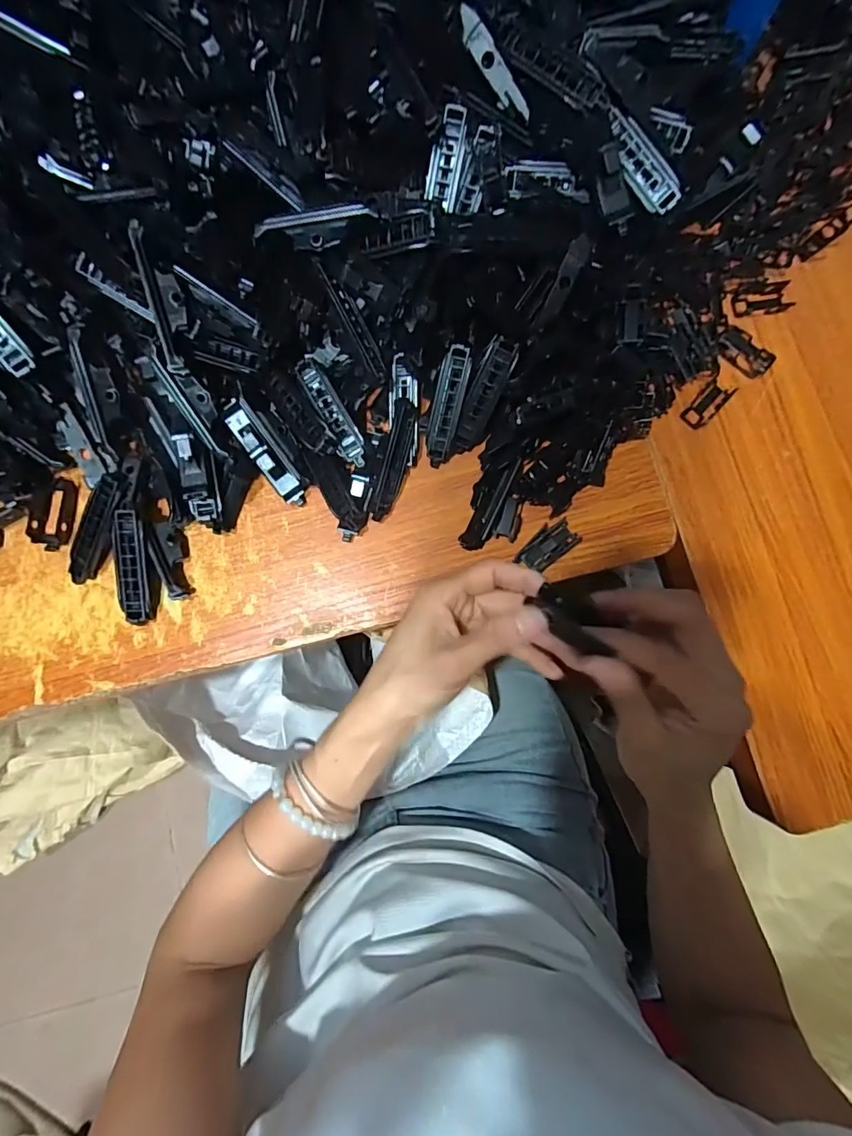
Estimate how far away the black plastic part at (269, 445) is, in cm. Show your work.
Edges: (230, 403), (305, 501)
Physical size ≈ 8.4 cm
Size in the image = √((305 - 230)² + (501 - 403)²) = 123 px
Focal length ≈ 480 px
Distance from the camera = focal length × physical size / size in the image = 480 × 8.4 / 123 = 32.8 cm
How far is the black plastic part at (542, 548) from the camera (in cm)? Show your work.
Edges: (514, 563), (567, 520)
Physical size ≈ 4.7 cm
Size in the image = √((567 - 514)² + (563 - 520)²) = 68 px
Distance from the camera = focal length × physical size / size in the image = 480 × 4.7 / 68 = 33.2 cm
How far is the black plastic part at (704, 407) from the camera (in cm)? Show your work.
Edges: (723, 386), (687, 427)
Physical size ≈ 4.0 cm
Size in the image = √((723 - 687)² + (427 - 386)²) = 55 px
Distance from the camera = focal length × physical size / size in the image = 480 × 4.0 / 55 = 34.9 cm
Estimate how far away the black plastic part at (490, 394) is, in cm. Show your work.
Edges: (507, 341), (459, 452)
Physical size ≈ 8.2 cm
Size in the image = √((507 - 459)² + (452 - 341)²) = 121 px
Distance from the camera = focal length × physical size / size in the image = 480 × 8.2 / 121 = 32.5 cm
